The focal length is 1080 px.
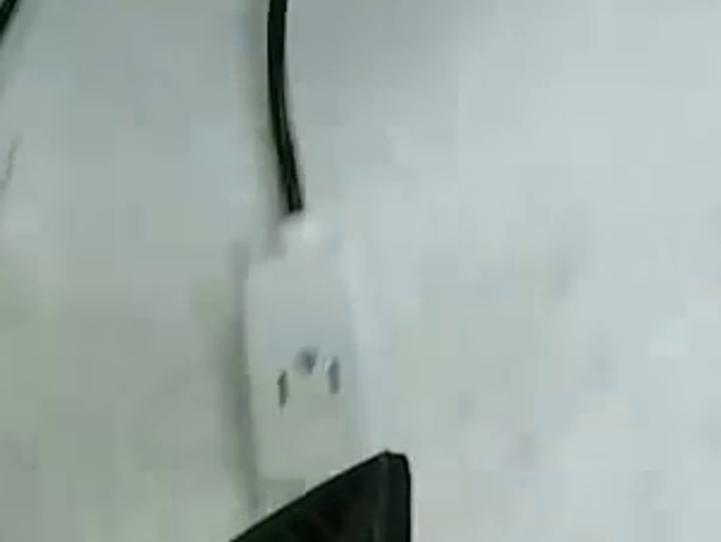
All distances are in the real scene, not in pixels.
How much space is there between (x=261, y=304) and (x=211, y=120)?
0.054 m

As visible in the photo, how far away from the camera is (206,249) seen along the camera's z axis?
0.284 meters

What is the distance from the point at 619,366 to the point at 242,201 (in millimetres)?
104

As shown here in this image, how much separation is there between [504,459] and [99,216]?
4.94 inches

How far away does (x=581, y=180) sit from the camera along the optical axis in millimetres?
254

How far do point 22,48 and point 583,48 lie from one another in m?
0.152

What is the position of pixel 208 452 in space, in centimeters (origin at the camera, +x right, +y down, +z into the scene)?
(-3.9, 4.7, 27.9)

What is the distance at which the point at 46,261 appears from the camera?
0.296 meters

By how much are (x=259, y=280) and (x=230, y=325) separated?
2.1cm

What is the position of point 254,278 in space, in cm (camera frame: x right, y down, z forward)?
(-2.5, 0.2, 26.4)

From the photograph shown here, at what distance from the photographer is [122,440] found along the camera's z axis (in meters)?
0.288

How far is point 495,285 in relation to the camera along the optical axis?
0.257m

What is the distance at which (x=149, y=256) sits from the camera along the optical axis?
289mm

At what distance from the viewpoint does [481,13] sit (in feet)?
0.875

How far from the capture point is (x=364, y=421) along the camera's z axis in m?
0.247

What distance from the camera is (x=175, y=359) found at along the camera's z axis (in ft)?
0.935

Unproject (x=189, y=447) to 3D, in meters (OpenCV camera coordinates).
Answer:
(-0.044, 0.046, 0.281)

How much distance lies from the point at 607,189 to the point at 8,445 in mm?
172
